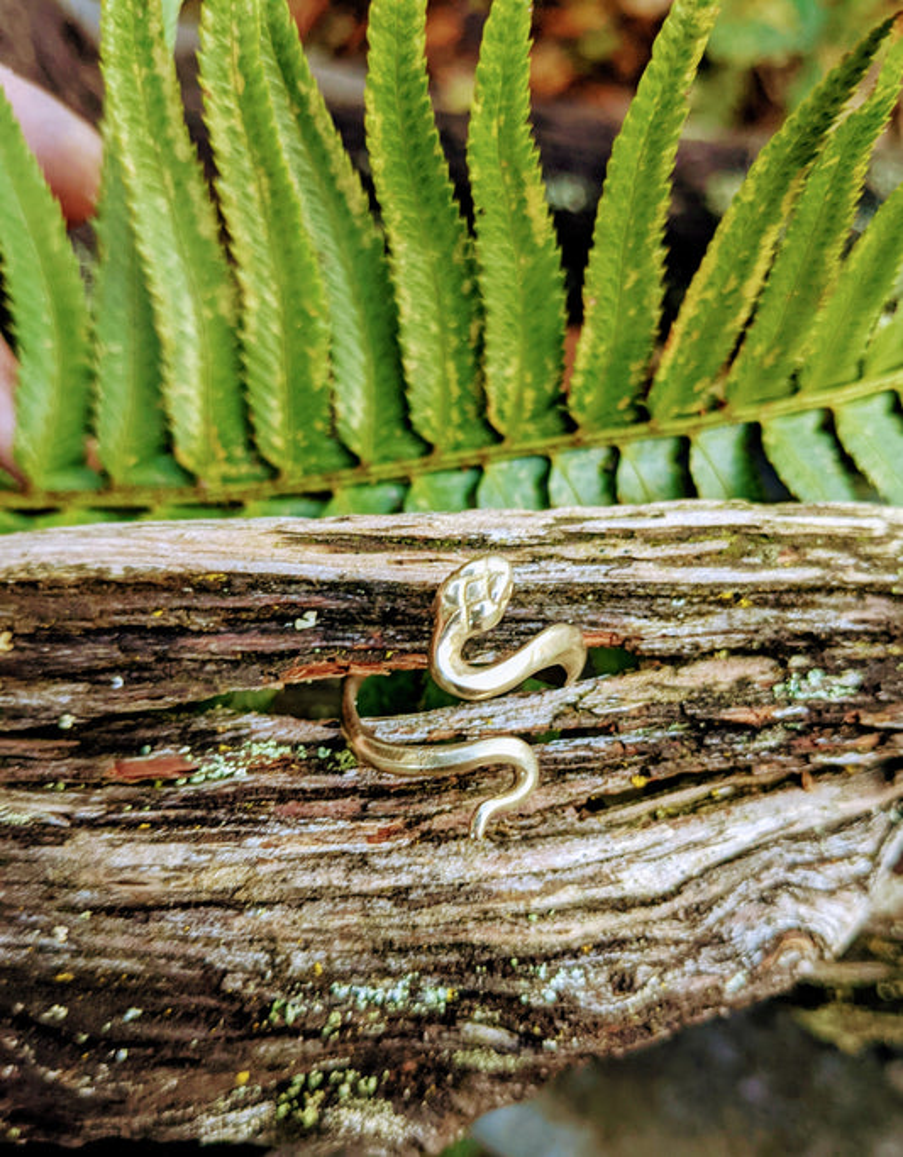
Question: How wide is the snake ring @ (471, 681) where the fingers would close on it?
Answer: about 19 millimetres

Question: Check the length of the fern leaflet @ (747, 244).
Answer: about 45 millimetres

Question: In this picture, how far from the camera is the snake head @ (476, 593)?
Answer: about 88 millimetres

